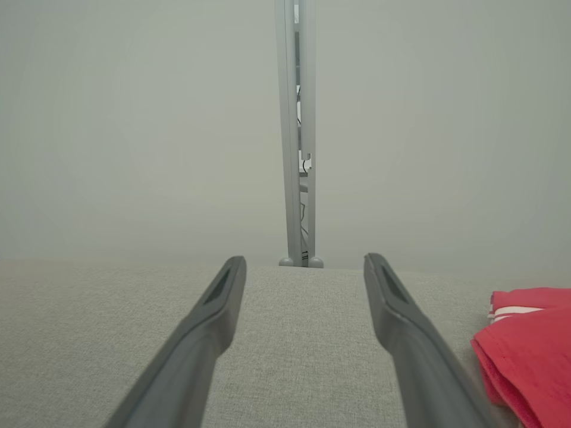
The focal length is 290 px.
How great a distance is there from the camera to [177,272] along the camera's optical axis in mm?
454

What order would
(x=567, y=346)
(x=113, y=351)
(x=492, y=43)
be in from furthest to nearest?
1. (x=492, y=43)
2. (x=113, y=351)
3. (x=567, y=346)

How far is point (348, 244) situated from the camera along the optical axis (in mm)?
698

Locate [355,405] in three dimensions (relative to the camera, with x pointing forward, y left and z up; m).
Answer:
(0.225, -0.055, -0.150)

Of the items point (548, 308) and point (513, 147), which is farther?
point (513, 147)

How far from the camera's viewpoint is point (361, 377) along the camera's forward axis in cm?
24.8

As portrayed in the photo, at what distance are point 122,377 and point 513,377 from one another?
315 millimetres

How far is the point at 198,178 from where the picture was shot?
70.1 centimetres

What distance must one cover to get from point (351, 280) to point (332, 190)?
0.292m

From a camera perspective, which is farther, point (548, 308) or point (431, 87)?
point (431, 87)

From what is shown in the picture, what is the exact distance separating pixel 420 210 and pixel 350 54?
0.355m

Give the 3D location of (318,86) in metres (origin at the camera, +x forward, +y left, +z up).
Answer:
(0.579, -0.066, 0.253)

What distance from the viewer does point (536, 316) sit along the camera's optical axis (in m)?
0.239

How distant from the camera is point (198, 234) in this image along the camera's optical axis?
29.81 inches

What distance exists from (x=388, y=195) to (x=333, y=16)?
1.202ft

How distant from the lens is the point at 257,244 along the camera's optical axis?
29.13 inches

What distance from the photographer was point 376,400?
227 mm

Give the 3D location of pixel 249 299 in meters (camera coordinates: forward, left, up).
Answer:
(0.368, 0.044, -0.106)

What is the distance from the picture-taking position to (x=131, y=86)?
0.647m

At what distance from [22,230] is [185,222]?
0.502m

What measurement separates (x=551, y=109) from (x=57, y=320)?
0.852 metres

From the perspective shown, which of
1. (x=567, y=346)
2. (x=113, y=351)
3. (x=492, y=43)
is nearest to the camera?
(x=567, y=346)

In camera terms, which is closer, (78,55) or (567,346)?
(567,346)
